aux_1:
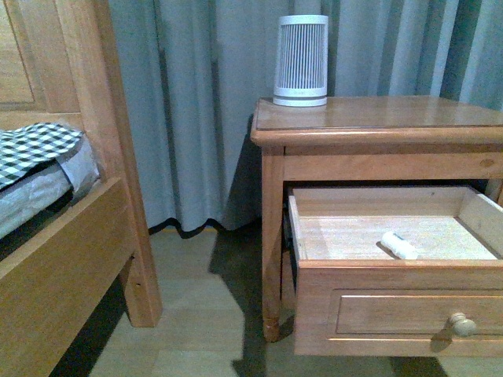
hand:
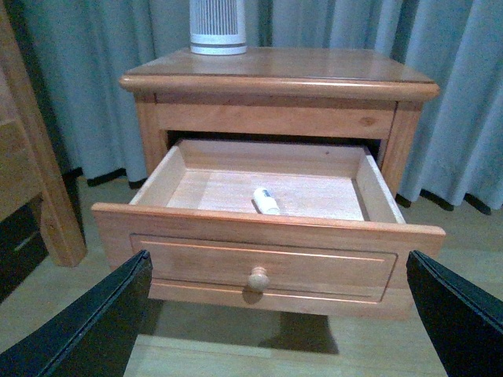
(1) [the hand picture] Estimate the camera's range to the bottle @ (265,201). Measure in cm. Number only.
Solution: 44.6
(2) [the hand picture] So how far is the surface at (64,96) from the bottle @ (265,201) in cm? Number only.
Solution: 86.9
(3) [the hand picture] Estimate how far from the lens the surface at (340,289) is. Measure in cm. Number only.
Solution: 33.4
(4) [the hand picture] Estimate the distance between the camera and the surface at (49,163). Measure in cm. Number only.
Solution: 64.1
